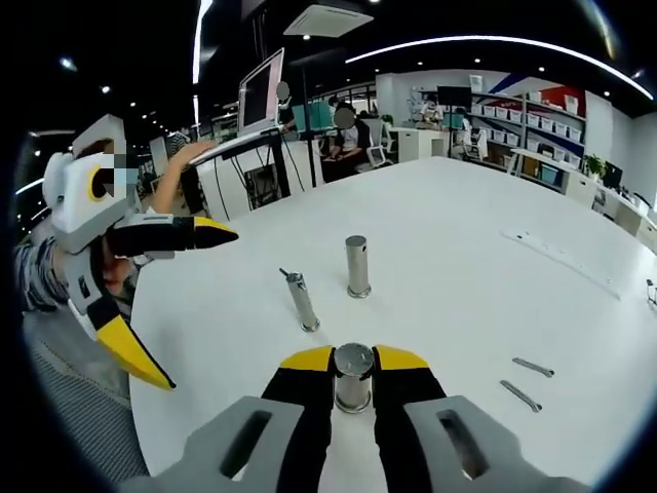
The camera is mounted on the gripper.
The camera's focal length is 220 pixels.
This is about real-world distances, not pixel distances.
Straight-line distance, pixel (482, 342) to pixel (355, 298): 13.6 cm.
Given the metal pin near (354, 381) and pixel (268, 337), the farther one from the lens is pixel (268, 337).
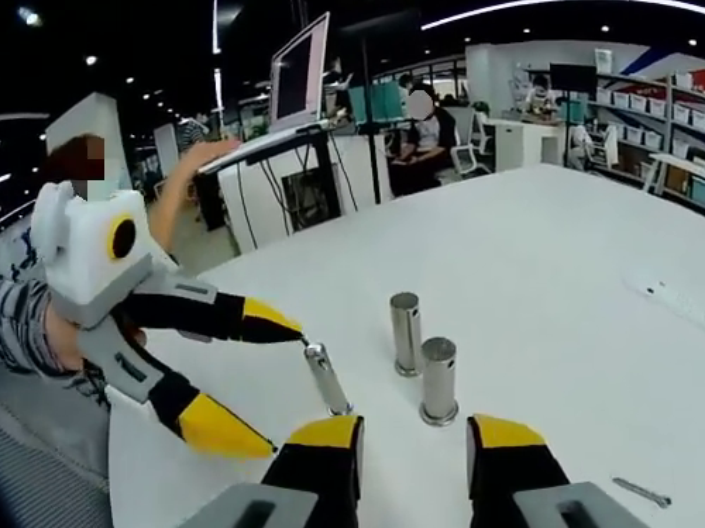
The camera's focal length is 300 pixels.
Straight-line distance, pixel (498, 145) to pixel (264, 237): 266.6 cm.
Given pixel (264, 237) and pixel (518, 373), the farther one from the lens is pixel (264, 237).
